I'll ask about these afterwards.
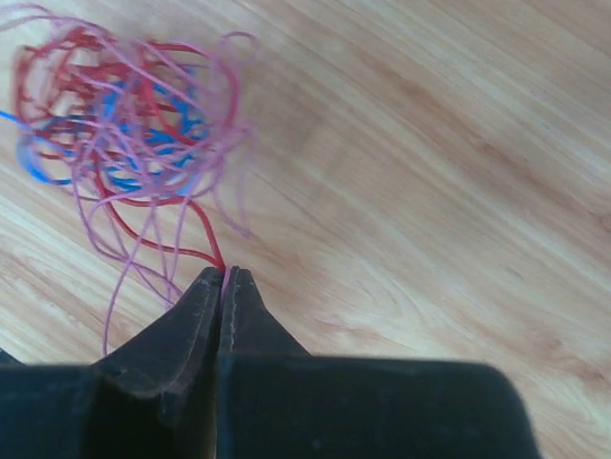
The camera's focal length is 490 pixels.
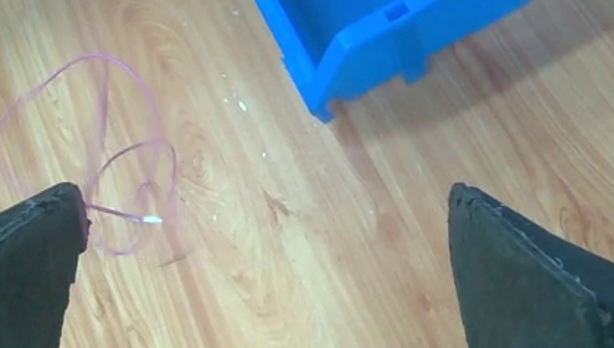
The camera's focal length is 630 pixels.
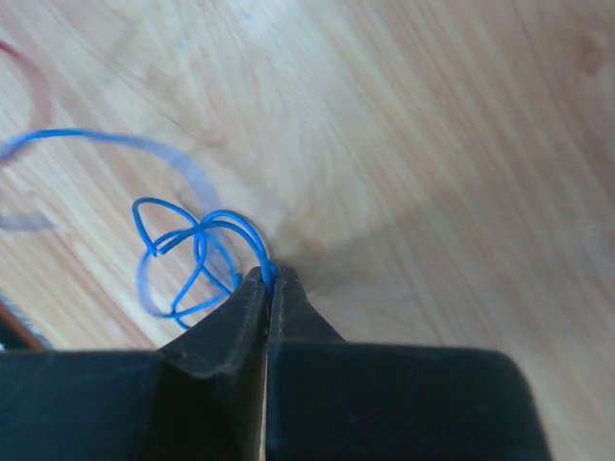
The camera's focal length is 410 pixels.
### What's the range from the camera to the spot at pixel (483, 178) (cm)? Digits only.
11.7

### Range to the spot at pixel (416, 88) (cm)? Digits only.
11.1

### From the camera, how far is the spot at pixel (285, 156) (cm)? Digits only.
13.0

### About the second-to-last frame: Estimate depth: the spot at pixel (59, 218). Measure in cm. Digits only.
13.1

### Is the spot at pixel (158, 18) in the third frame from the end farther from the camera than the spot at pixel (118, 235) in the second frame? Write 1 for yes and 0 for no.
0

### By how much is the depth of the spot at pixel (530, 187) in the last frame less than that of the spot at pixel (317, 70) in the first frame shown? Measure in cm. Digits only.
8.2

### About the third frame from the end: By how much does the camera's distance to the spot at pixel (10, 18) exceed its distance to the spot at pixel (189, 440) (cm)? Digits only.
13.6

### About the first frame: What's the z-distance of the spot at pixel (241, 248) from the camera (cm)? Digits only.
23.1

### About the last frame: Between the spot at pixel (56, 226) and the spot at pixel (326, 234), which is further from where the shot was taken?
spot at pixel (56, 226)

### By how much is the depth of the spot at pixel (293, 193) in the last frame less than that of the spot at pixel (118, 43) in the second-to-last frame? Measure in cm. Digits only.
33.3

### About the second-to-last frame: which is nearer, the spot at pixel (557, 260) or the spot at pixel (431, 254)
spot at pixel (557, 260)

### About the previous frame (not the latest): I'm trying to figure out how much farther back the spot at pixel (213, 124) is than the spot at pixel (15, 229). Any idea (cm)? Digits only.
32.9

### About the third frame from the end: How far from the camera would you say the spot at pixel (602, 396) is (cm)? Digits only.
23.0

